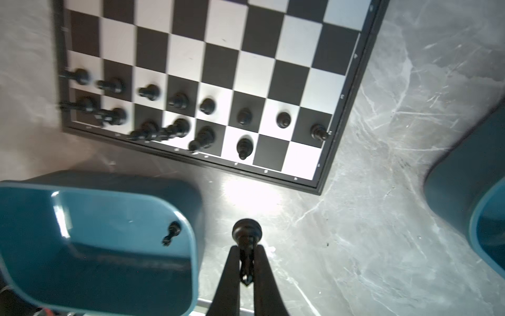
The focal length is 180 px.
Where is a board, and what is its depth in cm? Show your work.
Location: (289, 82)
Endpoints: (60, 96), (354, 96)
Apparent size = 354 − 60 = 294 px
Physical size ≈ 32.0 cm
Depth = focal length × physical size / apparent size = 180 × 32.0 / 294 = 19.6 cm
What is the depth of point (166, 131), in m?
0.17
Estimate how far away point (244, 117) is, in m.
0.18
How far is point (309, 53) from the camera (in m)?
0.17
